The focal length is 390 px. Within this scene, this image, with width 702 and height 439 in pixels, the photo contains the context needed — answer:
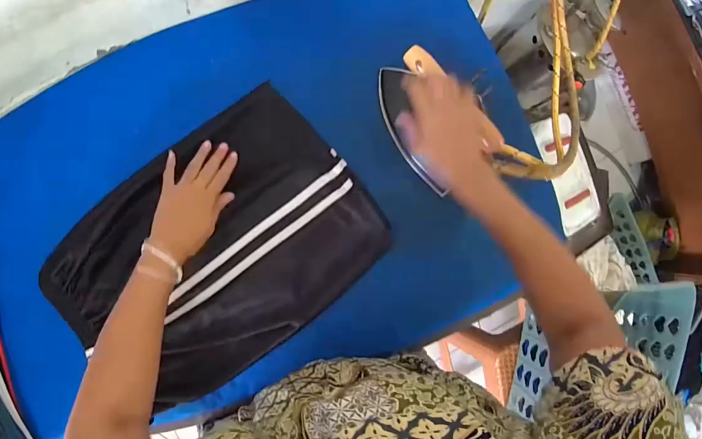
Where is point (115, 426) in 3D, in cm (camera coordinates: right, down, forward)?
(-17.7, 17.0, 23.5)

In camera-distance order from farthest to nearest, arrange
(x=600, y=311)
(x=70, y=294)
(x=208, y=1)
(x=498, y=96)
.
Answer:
(x=498, y=96) > (x=208, y=1) > (x=70, y=294) > (x=600, y=311)

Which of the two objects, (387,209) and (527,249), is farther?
(387,209)

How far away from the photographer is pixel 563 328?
0.34m

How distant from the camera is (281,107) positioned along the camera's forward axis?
1.763 ft

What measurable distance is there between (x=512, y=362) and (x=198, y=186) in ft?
2.87

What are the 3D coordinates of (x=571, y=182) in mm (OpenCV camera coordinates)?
(441, -69, 671)

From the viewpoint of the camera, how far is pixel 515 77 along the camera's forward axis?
113.3 cm

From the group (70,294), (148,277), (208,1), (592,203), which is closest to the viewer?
(148,277)

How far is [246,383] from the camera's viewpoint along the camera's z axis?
0.51 metres

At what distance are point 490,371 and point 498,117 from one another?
2.143ft

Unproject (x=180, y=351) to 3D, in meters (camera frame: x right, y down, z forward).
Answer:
(-0.222, 0.180, 0.465)

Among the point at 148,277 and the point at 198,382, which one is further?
the point at 198,382

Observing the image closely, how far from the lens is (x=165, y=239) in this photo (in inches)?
16.13

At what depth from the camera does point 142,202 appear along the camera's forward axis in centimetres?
46.8

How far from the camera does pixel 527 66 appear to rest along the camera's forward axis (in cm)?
111.7

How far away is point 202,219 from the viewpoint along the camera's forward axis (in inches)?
17.40

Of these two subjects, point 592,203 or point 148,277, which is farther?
point 592,203

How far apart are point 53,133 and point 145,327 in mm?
391

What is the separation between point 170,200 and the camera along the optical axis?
0.44 m

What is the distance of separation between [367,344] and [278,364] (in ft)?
0.42

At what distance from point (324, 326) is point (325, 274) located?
2.91 inches

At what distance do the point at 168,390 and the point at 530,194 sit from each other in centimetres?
59.2
